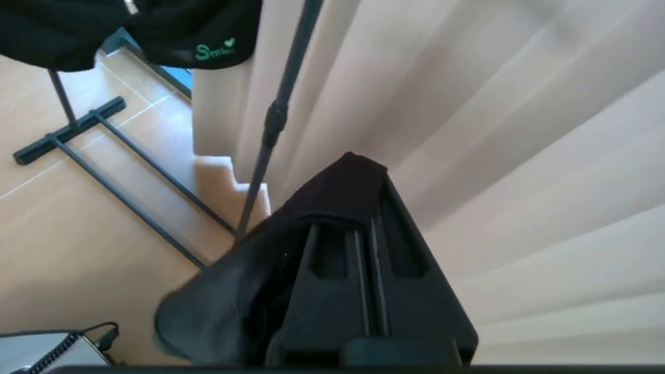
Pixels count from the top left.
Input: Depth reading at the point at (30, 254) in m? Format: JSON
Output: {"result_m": 1.003}
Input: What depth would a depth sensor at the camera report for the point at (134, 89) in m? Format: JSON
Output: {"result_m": 1.354}
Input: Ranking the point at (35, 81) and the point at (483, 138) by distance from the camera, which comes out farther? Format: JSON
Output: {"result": "point at (35, 81)"}
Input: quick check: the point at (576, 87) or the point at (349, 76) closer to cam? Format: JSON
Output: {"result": "point at (576, 87)"}
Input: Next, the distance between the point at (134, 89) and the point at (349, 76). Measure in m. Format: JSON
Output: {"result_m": 1.069}
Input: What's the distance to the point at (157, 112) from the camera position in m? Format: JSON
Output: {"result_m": 1.347}
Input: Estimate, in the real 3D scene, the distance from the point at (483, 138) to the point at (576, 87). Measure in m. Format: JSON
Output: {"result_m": 0.171}
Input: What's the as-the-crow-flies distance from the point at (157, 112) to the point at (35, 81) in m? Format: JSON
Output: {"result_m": 0.427}
